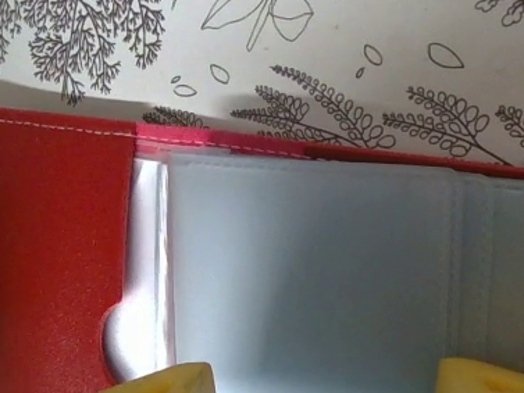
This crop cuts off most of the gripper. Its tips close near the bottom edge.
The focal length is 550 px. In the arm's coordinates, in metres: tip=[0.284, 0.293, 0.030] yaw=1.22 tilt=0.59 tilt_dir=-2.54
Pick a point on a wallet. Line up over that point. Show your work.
Wallet: pixel (517, 275)
Where the gripper would land: (339, 372)
Offset right in the picture ≈ 0.029 m
Offset up in the picture ≈ 0.020 m
Picture right, in the arm's axes = (cos(yaw), sin(yaw)) = (cos(1.22), sin(1.22)) = (0.344, 0.939)
Picture up, in the arm's axes = (-sin(yaw), cos(yaw)) = (-0.939, 0.344)
Move = offset right × picture right + offset up × picture up = 0.029 × (0.344, 0.939) + 0.020 × (-0.939, 0.344) = (-0.009, 0.034) m
Goal = tip + move = (0.284, 0.293) + (-0.009, 0.034) = (0.275, 0.327) m
Length of the move = √((-0.009)² + 0.034²) = 0.035 m
Already lined up (within 0.02 m)? 0.035 ≥ 0.02, so no
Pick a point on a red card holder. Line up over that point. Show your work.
Red card holder: pixel (45, 178)
Where the gripper would land: (339, 372)
Offset right in the picture ≈ -0.078 m
Offset up in the picture ≈ 0.032 m
Picture right, in the arm's axes = (cos(yaw), sin(yaw)) = (cos(1.22), sin(1.22)) = (0.344, 0.939)
Picture up, in the arm's axes = (-sin(yaw), cos(yaw)) = (-0.939, 0.344)
Move = offset right × picture right + offset up × picture up = -0.078 × (0.344, 0.939) + 0.032 × (-0.939, 0.344) = (-0.057, -0.062) m
Goal = tip + move = (0.284, 0.293) + (-0.057, -0.062) = (0.227, 0.231) m
Length of the move = √((-0.057)² + (-0.062)²) = 0.084 m
Already lined up (within 0.02 m)? 0.084 ≥ 0.02, so no
